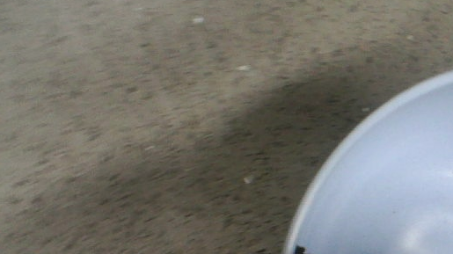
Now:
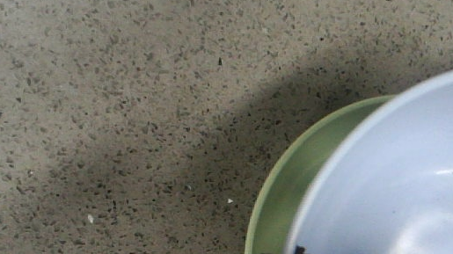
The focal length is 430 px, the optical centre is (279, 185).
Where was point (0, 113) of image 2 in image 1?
[192, 83]
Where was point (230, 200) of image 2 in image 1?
hidden
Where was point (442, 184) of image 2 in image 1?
moved
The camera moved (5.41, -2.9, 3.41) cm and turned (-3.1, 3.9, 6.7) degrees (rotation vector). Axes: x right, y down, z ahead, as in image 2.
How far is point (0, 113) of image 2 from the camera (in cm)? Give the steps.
In image 1: (192, 83)
Lens distortion: small
Without the rotation = (192, 83) rotated by (3.1, -3.9, -6.7) degrees = (147, 69)
Shift in x = 147 - 0 = 147 px
Pixels from centre = 147 - 279 = -132 px
Depth = (focal length * move right - pixels from centre * move ahead) / shift = (430 * 5.41 - (-132) * 3.41) / 147 = (2326.3 - (-450.12)) / 147 = 2776.42 / 147 = 18.9 cm
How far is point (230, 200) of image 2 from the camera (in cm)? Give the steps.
In image 1: hidden, so can't triangulate
Depth ~ 21.2 cm
